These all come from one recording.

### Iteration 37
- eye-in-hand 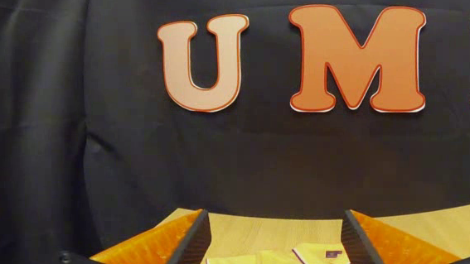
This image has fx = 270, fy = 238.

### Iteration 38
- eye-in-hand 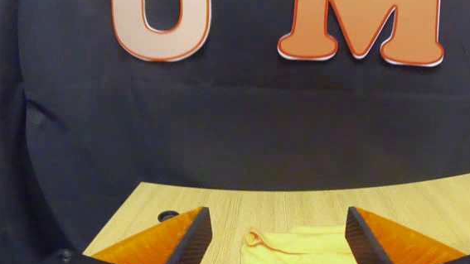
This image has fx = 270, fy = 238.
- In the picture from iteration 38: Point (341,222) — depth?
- 22.4 in or so.
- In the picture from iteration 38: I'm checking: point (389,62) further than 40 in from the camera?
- No.
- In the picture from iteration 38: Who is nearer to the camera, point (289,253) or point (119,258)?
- That's point (119,258).
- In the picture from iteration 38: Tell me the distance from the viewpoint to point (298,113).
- Estimated at 22.6 in.
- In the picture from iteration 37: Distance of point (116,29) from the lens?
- Estimated at 33.1 in.
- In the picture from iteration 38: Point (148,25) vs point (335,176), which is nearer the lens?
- Point (148,25), by the look of it.
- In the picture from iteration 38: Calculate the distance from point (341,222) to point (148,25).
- 26.3 in
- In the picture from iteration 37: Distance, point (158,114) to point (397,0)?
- They're about 33.3 in apart.
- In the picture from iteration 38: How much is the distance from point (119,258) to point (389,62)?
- About 22.4 in, straight-line.
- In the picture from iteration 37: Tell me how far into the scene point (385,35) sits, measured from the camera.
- I'd estimate 22.2 in.
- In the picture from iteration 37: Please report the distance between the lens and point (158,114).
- Around 34.5 in.
